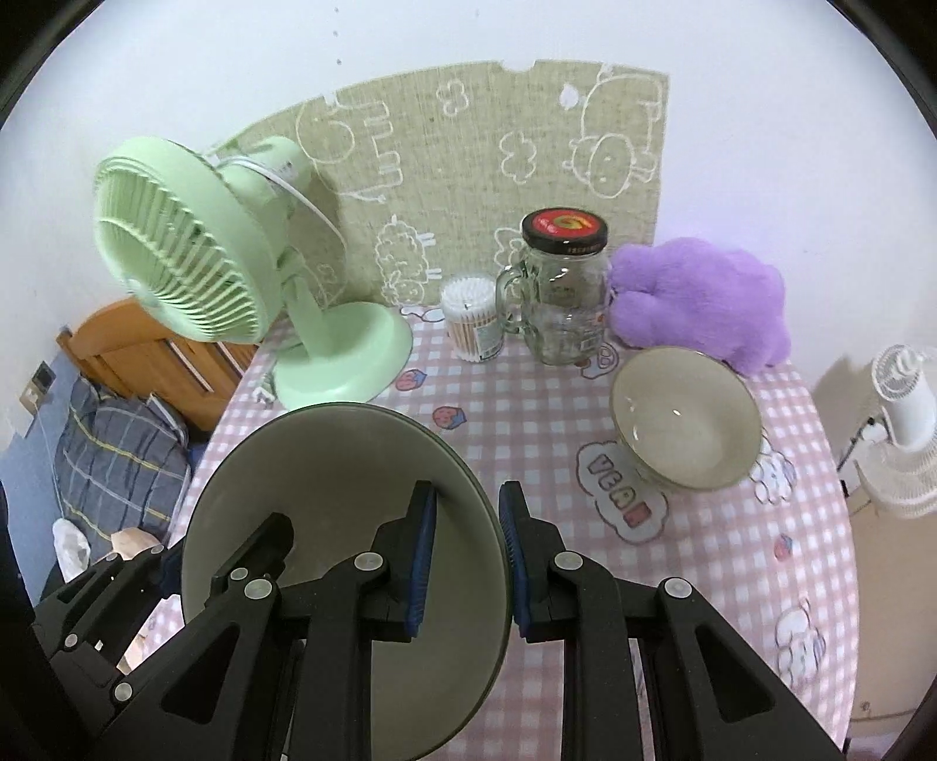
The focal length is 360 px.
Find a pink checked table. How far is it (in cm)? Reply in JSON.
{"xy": [733, 557], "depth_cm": 21.0}
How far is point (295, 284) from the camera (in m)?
0.302
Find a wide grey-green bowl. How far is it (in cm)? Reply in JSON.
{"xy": [328, 469], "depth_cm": 14.0}
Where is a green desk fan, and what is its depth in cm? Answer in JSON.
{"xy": [177, 240], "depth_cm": 14.4}
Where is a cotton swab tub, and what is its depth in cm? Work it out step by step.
Pixel: (472, 320)
Opposite edges: (465, 276), (479, 362)
Apparent span = √((479 - 465)² + (362 - 276)²) = 87 px
Physical span ≈ 8.7 cm
Distance = focal length × physical span / apparent span = 360 × 8.7 / 87 = 36.0 cm
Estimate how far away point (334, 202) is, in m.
0.343
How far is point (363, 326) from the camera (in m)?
0.399
